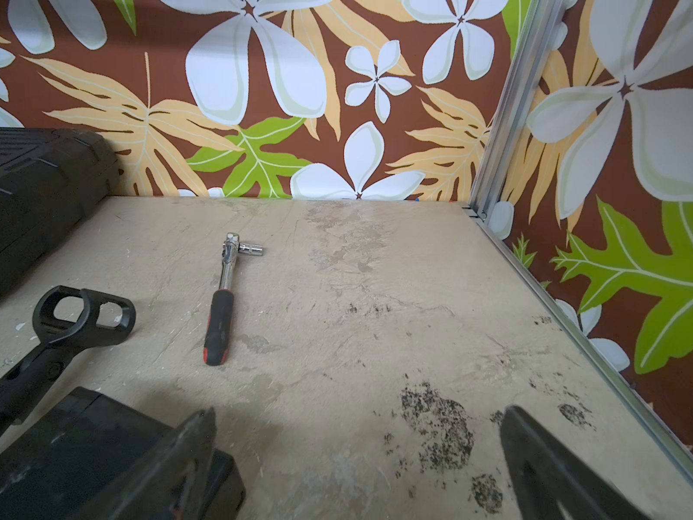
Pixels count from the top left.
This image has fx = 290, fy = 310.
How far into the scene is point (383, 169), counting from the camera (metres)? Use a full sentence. Point (383, 169) is at a depth of 0.493 m.
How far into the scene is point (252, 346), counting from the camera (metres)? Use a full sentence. Point (252, 346) is at a depth of 0.246 m.
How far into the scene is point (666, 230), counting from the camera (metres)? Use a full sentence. Point (666, 230) is at a depth of 0.256 m.
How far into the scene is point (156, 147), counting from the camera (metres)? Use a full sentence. Point (156, 147) is at a depth of 0.441 m.
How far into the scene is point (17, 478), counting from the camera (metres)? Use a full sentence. Point (17, 478) is at a depth of 0.131 m.
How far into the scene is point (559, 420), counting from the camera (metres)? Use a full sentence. Point (559, 420) is at a depth of 0.211 m.
